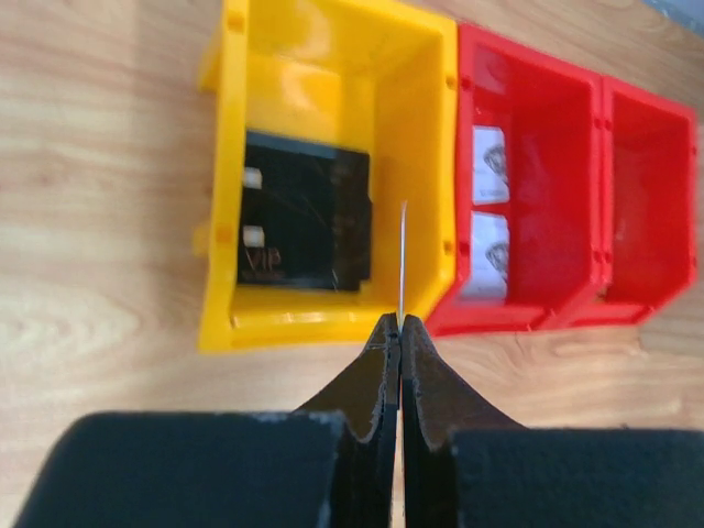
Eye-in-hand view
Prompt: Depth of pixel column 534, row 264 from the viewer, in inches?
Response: Around 13.5 in.

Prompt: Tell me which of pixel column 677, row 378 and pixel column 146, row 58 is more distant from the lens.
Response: Pixel column 677, row 378.

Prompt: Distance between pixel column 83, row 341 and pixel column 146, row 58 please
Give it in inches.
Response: It's about 5.8 in.

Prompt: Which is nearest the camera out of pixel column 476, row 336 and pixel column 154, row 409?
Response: The closer one is pixel column 154, row 409.

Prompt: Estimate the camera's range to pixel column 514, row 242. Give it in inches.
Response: Somewhere near 14.3 in.

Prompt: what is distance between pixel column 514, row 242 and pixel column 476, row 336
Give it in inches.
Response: Looks like 3.1 in.

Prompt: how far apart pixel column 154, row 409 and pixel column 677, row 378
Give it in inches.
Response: Around 19.4 in.

